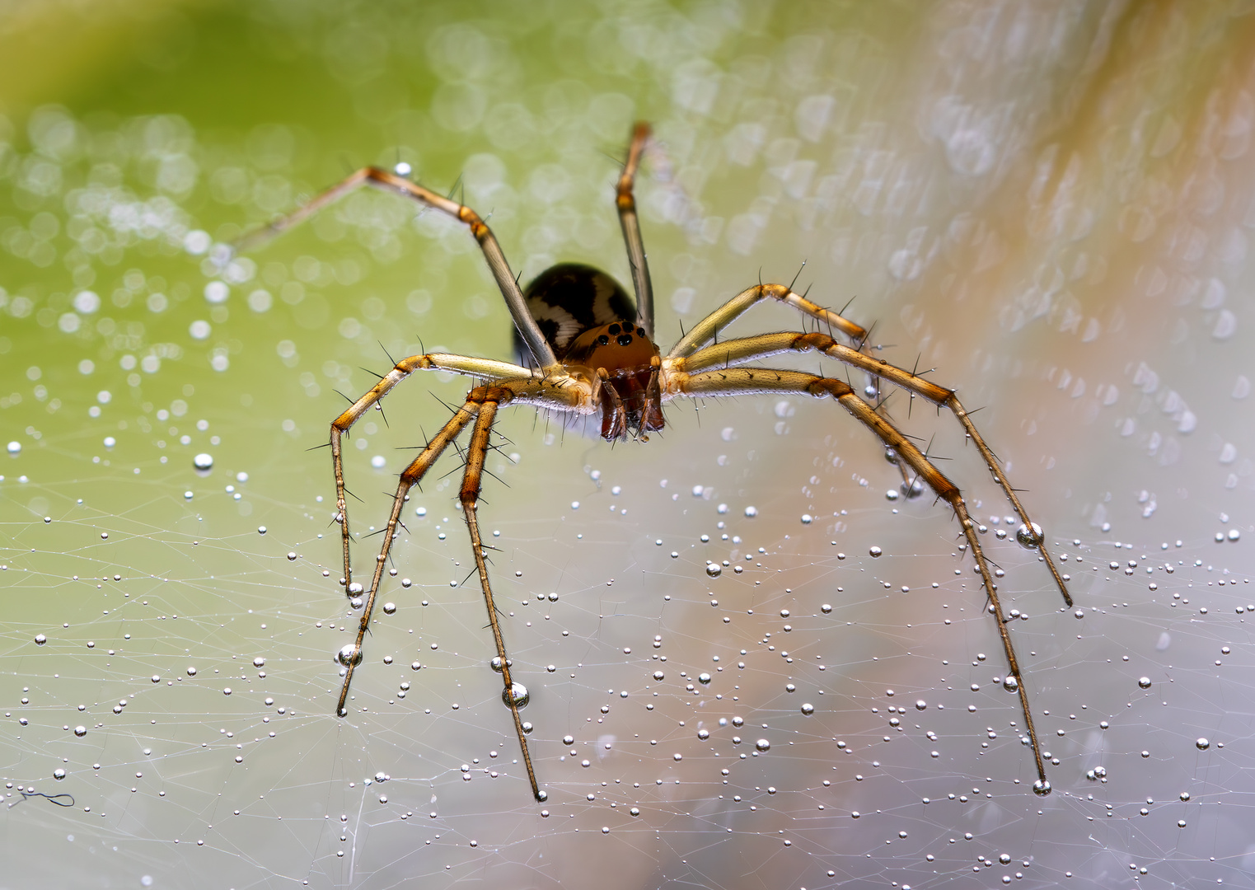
(1) What's the depth to the spot at x=668, y=667?
Solution: 2.5 cm.
(2) If I drew a straight line from the spot at x=668, y=667 to the spider @ x=629, y=393, how long would it be?
Solution: 0.6 cm.
(3) Depth to the spider, please.
Solution: 2.7 cm.
(4) Can you measure the spot at x=1250, y=411 to the spot at x=587, y=639?
Solution: 1.8 cm.
(5) What's the distance to the spot at x=923, y=627 from the camera position?
Solution: 2.6 cm.
